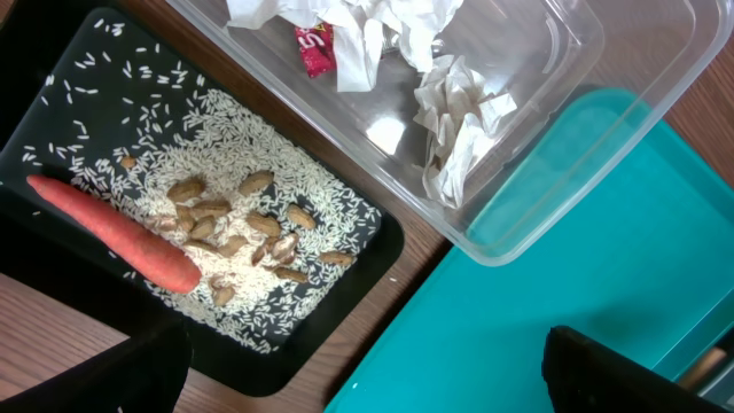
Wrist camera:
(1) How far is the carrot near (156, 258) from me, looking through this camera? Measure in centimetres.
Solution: 26.9 centimetres
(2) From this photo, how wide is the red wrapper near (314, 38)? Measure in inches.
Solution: 0.8 inches
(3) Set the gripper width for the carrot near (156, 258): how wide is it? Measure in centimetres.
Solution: 2.3 centimetres
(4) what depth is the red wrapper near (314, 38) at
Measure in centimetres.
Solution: 22.4 centimetres
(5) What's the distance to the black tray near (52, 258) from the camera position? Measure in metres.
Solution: 0.270 metres
